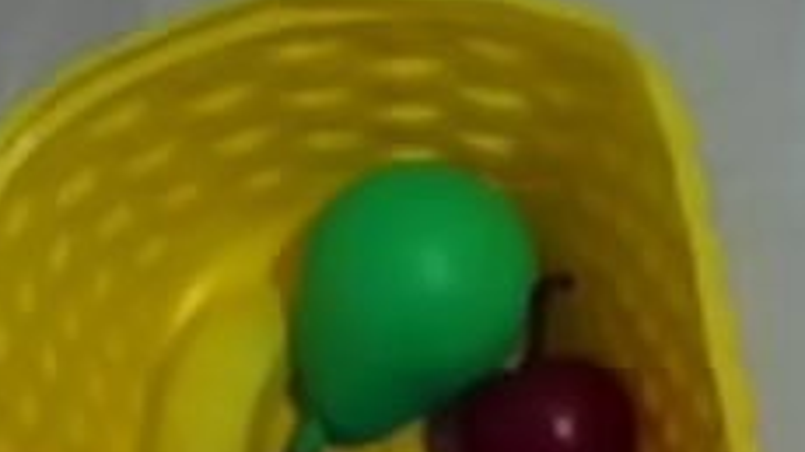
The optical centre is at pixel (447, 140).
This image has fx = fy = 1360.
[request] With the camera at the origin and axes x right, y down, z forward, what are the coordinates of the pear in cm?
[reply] (-0.9, 4.2, 37.0)
